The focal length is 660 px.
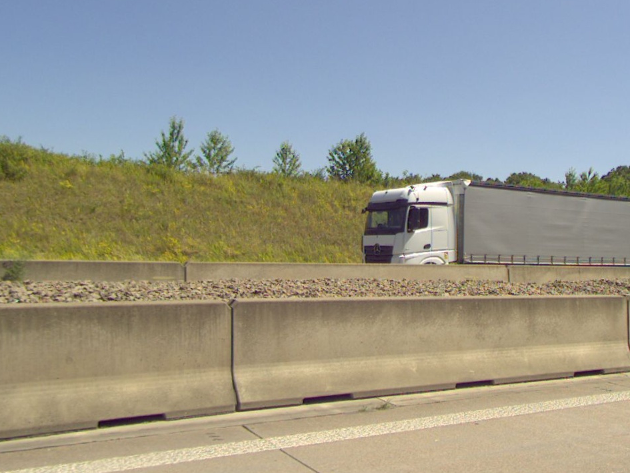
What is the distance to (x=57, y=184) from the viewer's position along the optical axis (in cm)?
3164

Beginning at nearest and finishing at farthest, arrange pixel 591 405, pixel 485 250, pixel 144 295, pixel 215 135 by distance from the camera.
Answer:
pixel 591 405, pixel 144 295, pixel 485 250, pixel 215 135

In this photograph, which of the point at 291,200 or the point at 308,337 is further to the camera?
the point at 291,200

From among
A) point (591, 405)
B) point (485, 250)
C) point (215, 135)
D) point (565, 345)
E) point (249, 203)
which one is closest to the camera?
point (591, 405)

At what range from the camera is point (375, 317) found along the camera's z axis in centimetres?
726

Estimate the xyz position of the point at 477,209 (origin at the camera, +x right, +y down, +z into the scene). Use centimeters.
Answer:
(600, -96, 2414)

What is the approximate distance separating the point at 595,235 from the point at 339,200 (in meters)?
16.1

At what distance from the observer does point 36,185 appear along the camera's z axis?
31238 millimetres

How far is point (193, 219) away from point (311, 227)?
264 inches

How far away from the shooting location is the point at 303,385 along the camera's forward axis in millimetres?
6650

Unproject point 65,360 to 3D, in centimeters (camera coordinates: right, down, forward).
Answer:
(-212, 101, 562)

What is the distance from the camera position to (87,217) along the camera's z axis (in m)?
30.4

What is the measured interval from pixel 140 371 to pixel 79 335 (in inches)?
25.5

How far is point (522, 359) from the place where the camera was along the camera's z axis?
8151 mm

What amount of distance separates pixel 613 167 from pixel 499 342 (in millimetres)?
56887

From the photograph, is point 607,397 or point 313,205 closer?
point 607,397

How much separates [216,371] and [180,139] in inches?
1345

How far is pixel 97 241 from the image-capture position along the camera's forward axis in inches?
1127

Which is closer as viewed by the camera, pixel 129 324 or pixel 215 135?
pixel 129 324

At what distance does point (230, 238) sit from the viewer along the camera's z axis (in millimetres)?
32280

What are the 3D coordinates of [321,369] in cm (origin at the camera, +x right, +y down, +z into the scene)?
(7, 133, 682)

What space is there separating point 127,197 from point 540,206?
19315mm

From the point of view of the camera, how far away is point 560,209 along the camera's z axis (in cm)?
2649
